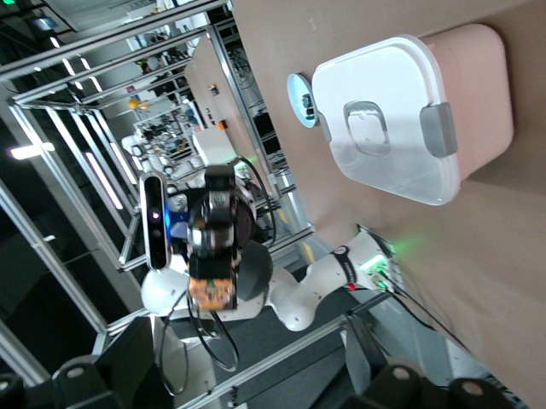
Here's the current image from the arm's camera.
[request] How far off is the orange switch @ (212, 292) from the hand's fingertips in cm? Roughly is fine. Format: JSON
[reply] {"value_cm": 21}
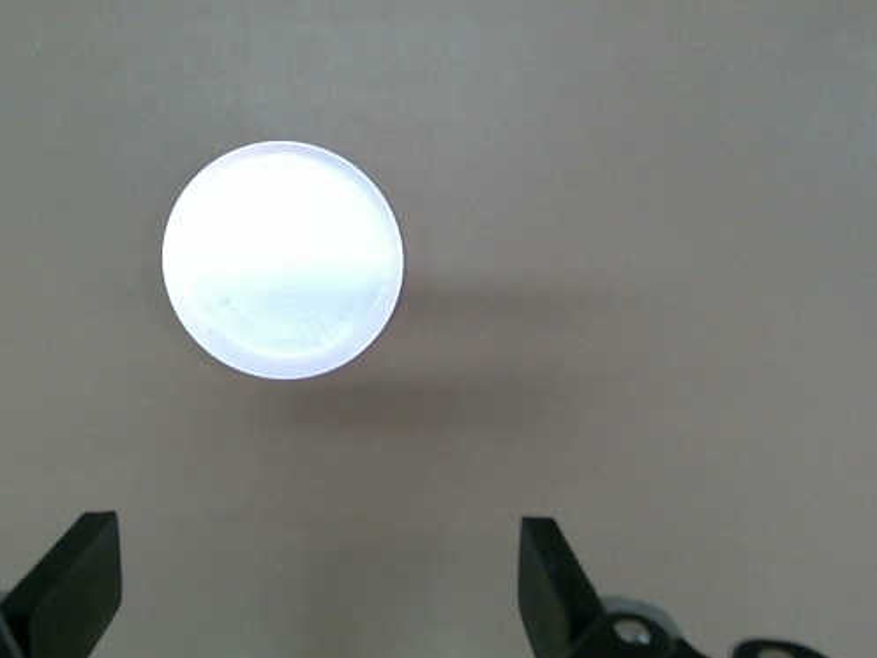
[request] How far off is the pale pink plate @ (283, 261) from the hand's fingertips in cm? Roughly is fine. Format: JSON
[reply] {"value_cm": 39}
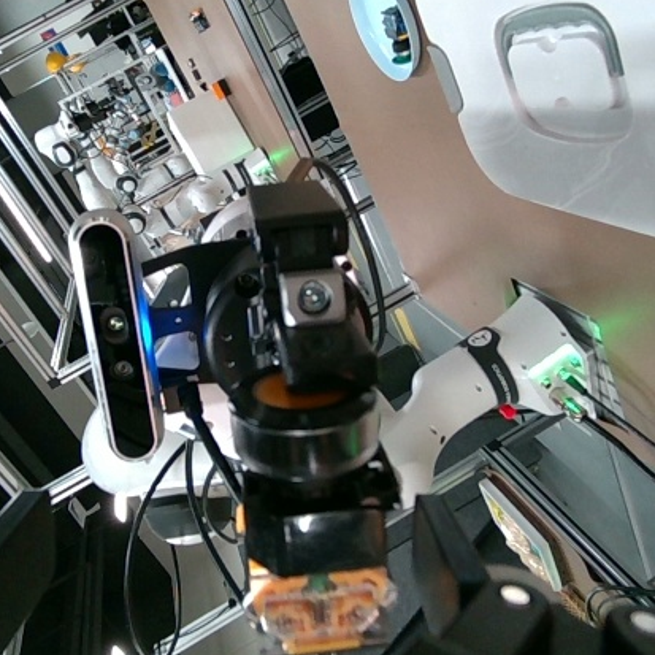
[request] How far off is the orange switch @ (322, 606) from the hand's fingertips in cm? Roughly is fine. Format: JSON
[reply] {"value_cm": 6}
